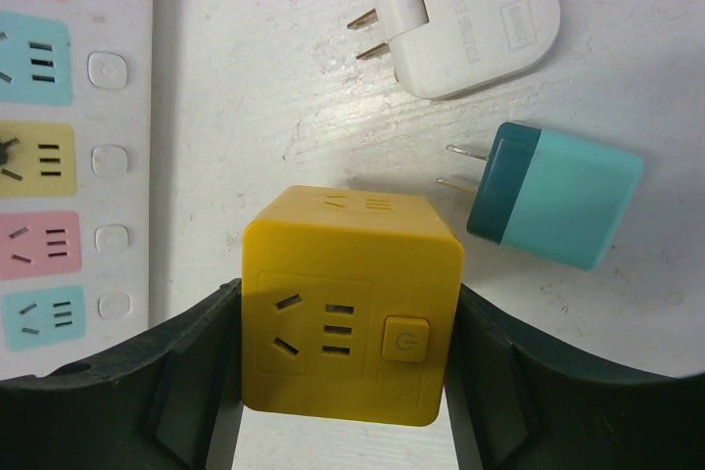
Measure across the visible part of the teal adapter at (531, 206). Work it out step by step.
Actual size ≈ 4.0 cm
Edge pixels: (518, 249), (554, 131)
Size in the image = √((554 − 518)² + (249 − 131)²) = 123 px
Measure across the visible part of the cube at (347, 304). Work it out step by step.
Actual size ≈ 5.7 cm
Edge pixels: (242, 294), (455, 315)
Size in the image = √((455 − 242)² + (315 − 294)²) = 214 px
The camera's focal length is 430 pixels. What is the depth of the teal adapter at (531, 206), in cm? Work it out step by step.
Distance = focal length × actual size / size in the image = 430 × 4.0 / 123 = 14.0 cm
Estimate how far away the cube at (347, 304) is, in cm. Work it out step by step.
Distance = focal length × actual size / size in the image = 430 × 5.7 / 214 = 11.5 cm
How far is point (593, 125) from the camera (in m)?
0.149
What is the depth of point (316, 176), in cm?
19.7
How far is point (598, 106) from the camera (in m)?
0.147
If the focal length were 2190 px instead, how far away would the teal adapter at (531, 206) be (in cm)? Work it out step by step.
Distance = focal length × actual size / size in the image = 2190 × 4.0 / 123 = 71.2 cm
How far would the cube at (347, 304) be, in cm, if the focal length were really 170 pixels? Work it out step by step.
Distance = focal length × actual size / size in the image = 170 × 5.7 / 214 = 4.5 cm
